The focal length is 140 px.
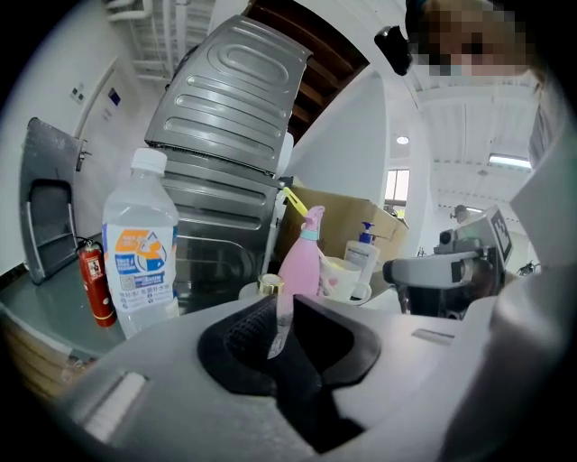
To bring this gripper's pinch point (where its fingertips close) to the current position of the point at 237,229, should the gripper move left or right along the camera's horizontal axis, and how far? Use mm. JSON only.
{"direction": "left", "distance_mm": 186}

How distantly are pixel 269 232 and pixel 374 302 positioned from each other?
436mm

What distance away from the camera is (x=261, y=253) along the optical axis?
1.770 feet

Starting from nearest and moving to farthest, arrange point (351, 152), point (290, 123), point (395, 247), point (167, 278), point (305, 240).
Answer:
point (167, 278)
point (305, 240)
point (395, 247)
point (351, 152)
point (290, 123)

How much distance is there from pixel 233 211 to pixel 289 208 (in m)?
0.40

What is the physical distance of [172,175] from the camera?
0.33m

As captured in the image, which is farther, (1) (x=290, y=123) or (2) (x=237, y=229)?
(1) (x=290, y=123)

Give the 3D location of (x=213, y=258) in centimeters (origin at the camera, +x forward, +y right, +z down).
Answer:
(44.3, -26.3, 10.2)

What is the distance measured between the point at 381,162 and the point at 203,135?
1160mm

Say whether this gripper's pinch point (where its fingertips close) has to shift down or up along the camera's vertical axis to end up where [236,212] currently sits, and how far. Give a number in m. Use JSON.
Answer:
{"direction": "up", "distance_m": 0.114}

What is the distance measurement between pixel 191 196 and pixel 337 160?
4.352ft

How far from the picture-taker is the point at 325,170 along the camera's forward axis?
136.1 cm

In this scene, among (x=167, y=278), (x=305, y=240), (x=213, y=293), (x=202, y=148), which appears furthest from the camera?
(x=213, y=293)

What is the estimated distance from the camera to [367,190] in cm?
97.0

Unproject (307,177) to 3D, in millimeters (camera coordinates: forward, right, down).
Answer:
(1591, 251, -642)

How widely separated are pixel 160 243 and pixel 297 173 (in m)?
1.89

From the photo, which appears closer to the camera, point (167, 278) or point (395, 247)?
point (167, 278)

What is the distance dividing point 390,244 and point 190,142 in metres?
0.89

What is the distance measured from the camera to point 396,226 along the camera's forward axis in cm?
52.5

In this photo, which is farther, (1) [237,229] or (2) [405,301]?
(1) [237,229]

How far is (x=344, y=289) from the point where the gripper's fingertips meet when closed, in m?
0.20

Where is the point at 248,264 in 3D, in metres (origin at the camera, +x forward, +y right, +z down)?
(0.519, -0.155, 0.140)

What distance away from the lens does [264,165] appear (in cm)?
47.2

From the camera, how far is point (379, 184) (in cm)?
89.3

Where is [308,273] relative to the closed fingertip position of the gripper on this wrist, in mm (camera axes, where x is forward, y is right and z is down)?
(122, 30, 25)

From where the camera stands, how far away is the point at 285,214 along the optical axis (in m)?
0.84

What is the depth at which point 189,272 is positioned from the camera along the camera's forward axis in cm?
40.5
